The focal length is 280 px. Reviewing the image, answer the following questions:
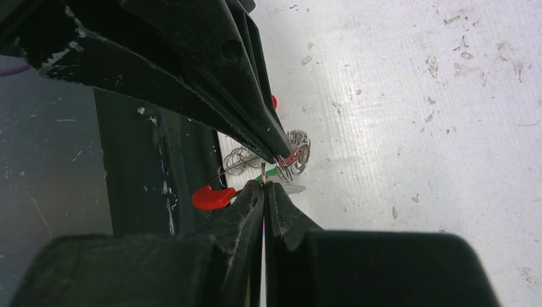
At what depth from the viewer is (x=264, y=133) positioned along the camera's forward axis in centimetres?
13.9

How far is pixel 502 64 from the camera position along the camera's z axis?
259 millimetres

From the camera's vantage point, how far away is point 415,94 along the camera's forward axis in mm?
269

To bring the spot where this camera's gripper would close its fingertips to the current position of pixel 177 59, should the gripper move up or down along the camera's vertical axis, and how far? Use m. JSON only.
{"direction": "up", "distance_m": 0.053}

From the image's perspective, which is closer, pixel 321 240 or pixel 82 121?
pixel 321 240

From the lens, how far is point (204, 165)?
0.970 feet

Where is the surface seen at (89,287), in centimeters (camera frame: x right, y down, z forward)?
(-2.0, 1.5, 3.0)

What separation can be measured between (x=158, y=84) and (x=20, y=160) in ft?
1.142

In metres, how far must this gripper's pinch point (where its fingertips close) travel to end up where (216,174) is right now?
0.153

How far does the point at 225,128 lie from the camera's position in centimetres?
13.1

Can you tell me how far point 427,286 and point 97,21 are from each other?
3.68 inches

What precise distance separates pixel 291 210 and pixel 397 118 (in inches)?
8.42

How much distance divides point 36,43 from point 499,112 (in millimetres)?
332

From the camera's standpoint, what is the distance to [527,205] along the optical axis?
245mm

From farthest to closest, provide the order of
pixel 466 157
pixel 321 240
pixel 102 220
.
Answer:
pixel 102 220 → pixel 466 157 → pixel 321 240

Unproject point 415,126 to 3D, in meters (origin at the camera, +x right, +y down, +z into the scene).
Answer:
(0.141, -0.025, 0.266)

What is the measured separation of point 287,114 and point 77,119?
24.7 cm

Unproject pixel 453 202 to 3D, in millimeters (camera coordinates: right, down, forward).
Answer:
(171, 46, 255)

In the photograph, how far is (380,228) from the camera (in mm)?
263

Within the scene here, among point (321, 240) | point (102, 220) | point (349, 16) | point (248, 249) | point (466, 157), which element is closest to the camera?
point (321, 240)

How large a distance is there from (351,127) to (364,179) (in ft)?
0.171

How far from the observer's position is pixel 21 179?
0.328 m

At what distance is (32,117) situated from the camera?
333 mm

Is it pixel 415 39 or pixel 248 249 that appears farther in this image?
pixel 415 39

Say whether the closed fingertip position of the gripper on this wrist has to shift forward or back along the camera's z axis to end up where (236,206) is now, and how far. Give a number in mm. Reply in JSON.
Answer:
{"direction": "back", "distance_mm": 46}

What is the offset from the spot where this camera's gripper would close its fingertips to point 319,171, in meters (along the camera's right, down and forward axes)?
(0.053, 0.000, 0.127)

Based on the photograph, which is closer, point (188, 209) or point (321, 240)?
point (321, 240)
